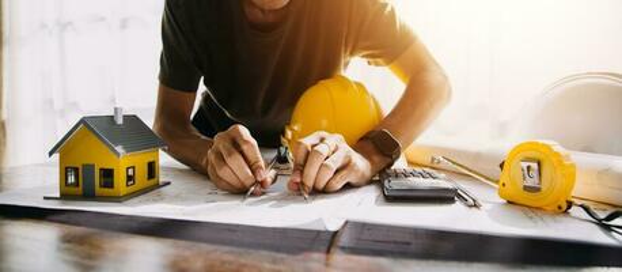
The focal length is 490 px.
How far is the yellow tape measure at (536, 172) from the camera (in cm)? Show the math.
Opposite edges: (499, 176), (576, 176)
Real size ≈ 8.9 cm
Apparent size = 576 - 499 = 77 px
Distance = focal length · real size / apparent size = 490 · 8.9 / 77 = 56.6 cm
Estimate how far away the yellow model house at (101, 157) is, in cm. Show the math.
Opposite edges: (47, 154), (159, 154)
Real size ≈ 14.3 cm
Apparent size = 159 - 47 = 112 px
Distance = focal length · real size / apparent size = 490 · 14.3 / 112 = 62.6 cm
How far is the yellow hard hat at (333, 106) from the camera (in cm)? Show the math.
Opposite edges: (291, 115), (383, 115)
Real size ≈ 16.0 cm
Apparent size = 383 - 291 = 92 px
Distance = focal length · real size / apparent size = 490 · 16.0 / 92 = 85.2 cm
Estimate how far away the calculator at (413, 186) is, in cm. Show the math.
Opposite edges: (380, 185), (455, 186)
Real size ≈ 9.3 cm
Apparent size = √((455 - 380)² + (186 - 185)²) = 75 px
Distance = focal length · real size / apparent size = 490 · 9.3 / 75 = 60.8 cm
